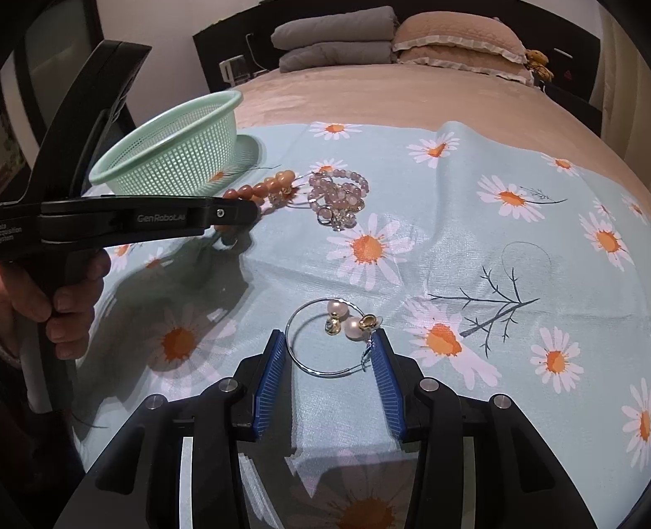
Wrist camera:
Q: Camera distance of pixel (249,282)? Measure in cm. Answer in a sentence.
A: I'd say 15.8 centimetres.
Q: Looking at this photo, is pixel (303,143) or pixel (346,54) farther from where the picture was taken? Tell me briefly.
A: Farther: pixel (346,54)
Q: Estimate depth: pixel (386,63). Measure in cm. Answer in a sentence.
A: It's 89.7 centimetres away.
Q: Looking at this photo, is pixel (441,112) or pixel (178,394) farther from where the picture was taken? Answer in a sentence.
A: Pixel (441,112) is further away.
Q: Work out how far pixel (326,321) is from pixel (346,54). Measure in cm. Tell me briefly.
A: Around 132.8 centimetres.
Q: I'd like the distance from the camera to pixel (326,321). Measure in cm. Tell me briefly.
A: Approximately 13.5 centimetres.
